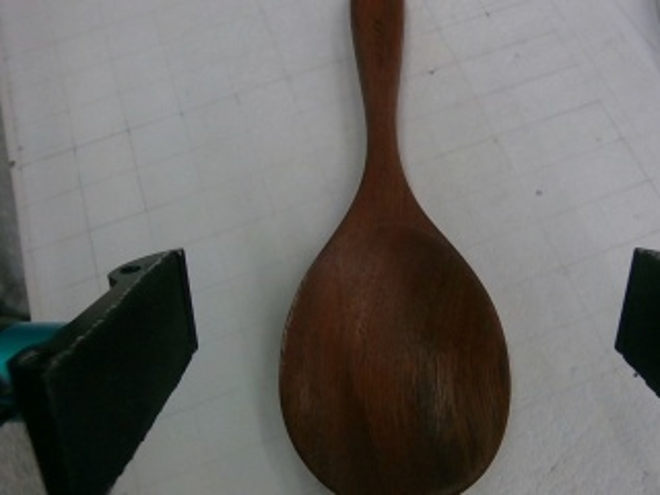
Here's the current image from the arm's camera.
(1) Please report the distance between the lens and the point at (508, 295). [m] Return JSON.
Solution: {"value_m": 0.160}
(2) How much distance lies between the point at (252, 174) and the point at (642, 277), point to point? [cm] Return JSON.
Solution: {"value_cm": 14.2}
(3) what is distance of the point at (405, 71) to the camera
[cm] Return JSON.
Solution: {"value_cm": 19.3}
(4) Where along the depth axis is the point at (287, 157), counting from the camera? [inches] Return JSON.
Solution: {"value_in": 7.3}
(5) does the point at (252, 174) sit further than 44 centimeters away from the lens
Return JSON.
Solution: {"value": false}
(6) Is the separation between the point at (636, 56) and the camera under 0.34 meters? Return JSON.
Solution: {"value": true}
